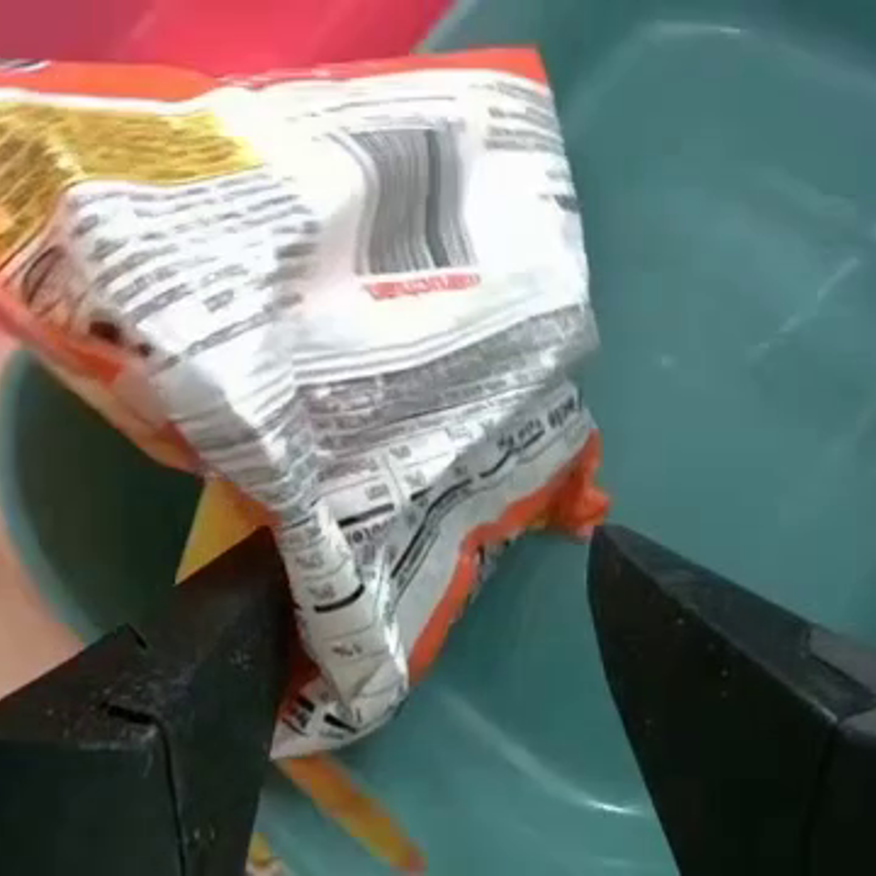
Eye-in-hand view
Q: To put the orange Maruchan packet @ (273,251) at the image centre by turning the camera, should the camera turn right or left?
A: Left.
Q: If a printed copy of the photo were rotated by 180 degrees twice, where would the orange Maruchan packet @ (273,251) be, right or left?
A: Left.
